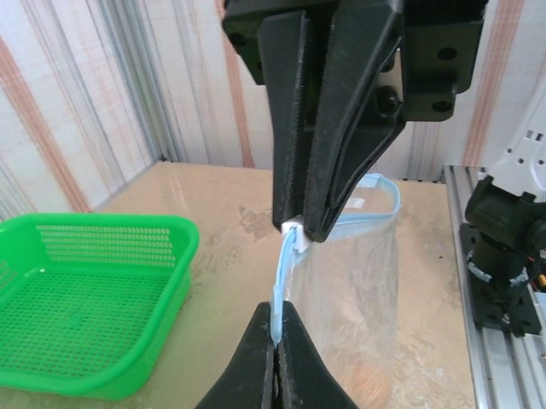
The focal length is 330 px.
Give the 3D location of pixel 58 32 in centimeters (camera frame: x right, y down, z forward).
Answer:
(-41.6, -33.4, 64.7)

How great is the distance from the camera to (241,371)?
0.061m

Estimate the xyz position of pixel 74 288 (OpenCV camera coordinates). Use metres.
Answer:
(-0.317, 0.140, 0.535)

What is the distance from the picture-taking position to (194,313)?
18.65 inches

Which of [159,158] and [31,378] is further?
[159,158]

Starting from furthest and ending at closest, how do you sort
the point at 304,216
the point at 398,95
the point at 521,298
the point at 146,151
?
the point at 146,151 → the point at 521,298 → the point at 398,95 → the point at 304,216

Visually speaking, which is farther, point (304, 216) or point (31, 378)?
point (31, 378)

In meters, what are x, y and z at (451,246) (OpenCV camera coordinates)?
(0.291, 0.071, 0.527)

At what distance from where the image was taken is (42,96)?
631 mm

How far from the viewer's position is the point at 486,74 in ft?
1.995

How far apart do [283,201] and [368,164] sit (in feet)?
0.143

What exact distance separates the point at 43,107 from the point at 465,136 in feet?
2.765

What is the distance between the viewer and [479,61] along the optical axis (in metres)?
0.601

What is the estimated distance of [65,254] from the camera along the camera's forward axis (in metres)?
0.569

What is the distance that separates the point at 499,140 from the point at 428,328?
0.458 m

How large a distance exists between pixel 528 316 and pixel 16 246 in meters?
0.762

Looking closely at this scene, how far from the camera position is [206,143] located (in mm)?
907

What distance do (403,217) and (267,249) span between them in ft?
0.829

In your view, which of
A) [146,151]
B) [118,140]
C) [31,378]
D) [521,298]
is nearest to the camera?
[31,378]

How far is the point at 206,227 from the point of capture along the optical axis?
637mm

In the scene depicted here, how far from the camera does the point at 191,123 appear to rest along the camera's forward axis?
88.6cm

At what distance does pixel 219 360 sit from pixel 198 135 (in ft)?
2.070

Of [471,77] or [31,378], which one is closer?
[471,77]
